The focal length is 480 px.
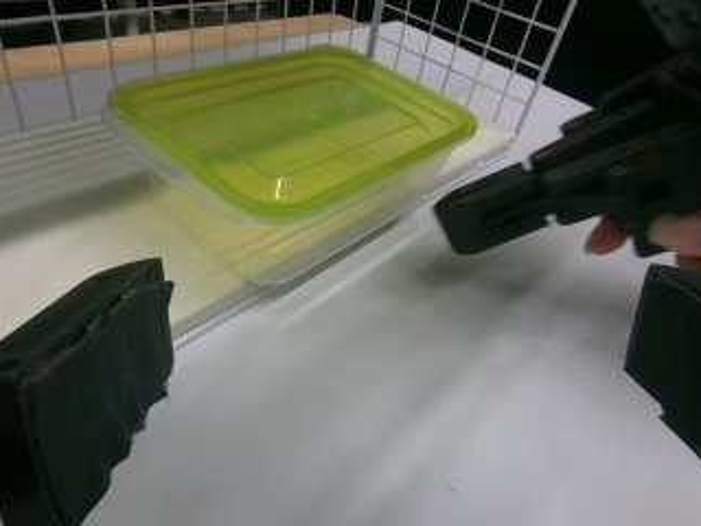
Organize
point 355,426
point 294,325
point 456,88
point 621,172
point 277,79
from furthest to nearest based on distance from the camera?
point 456,88 > point 277,79 > point 294,325 > point 355,426 > point 621,172

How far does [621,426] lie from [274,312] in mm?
155

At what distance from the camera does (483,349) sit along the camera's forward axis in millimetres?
217

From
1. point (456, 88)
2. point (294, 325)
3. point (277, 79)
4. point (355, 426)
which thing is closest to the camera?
point (355, 426)

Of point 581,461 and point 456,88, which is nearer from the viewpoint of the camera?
point 581,461

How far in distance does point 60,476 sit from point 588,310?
25.2cm

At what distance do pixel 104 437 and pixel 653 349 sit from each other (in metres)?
0.09

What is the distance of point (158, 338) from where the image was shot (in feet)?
0.26

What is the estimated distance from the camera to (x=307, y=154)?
0.28 metres

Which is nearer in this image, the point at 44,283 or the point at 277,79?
the point at 44,283

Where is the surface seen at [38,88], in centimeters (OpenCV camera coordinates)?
(-18.7, -10.4, 28.4)

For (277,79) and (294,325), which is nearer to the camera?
(294,325)

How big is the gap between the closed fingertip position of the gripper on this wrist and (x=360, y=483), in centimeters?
8.3

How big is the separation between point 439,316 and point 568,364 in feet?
0.21

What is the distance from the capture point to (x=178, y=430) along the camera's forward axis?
0.16 meters

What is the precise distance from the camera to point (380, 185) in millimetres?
199

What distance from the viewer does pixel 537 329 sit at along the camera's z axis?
0.763 feet

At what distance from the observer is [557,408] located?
19.9cm

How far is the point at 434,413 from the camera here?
0.19 meters

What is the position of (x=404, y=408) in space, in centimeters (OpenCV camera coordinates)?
(2.1, 5.7, 18.6)

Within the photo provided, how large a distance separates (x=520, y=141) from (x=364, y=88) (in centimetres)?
16.8

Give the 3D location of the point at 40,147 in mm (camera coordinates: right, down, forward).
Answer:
(-158, -59, 242)

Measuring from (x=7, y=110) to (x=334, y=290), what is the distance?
20.9 cm

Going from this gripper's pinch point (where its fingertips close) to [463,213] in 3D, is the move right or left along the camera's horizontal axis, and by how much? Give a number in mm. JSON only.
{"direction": "right", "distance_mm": 34}

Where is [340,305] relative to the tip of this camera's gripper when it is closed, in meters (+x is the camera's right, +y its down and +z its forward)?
(-0.015, 0.012, 0.107)

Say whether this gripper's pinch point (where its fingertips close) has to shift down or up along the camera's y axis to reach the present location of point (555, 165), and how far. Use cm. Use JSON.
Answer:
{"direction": "up", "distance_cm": 4.6}

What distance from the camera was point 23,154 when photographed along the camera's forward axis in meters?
0.24
